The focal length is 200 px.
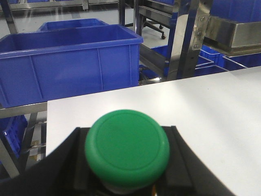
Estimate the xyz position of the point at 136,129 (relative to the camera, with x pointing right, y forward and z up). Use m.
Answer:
(0.005, 0.094, -0.019)

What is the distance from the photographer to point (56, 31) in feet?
2.83

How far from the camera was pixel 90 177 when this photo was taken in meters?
0.09

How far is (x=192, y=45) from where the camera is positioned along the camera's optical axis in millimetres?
719

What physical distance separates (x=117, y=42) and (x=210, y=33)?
31.9 centimetres

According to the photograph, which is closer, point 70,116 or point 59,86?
point 70,116

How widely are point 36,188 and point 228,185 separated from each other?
403 millimetres

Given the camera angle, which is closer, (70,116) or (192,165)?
(192,165)

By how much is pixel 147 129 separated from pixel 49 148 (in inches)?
15.76

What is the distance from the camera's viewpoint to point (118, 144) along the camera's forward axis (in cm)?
8.6

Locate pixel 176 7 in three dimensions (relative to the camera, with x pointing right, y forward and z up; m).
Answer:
(0.154, 0.609, 0.243)

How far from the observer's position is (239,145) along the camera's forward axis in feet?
1.47

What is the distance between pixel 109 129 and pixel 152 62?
2.795 feet

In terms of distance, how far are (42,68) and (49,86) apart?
0.06 m

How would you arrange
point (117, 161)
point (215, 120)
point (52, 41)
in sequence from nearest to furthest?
1. point (117, 161)
2. point (215, 120)
3. point (52, 41)

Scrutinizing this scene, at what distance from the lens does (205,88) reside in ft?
2.03

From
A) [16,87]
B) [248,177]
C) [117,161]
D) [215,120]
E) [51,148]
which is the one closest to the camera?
[117,161]

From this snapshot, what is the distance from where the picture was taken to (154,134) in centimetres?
9.1

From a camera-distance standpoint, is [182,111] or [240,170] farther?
[182,111]

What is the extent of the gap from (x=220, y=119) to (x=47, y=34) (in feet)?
2.39

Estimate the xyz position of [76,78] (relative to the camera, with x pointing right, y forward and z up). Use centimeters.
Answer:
(-15.2, 63.1, 3.0)

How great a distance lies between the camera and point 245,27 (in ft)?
1.90

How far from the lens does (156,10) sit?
102.3 centimetres
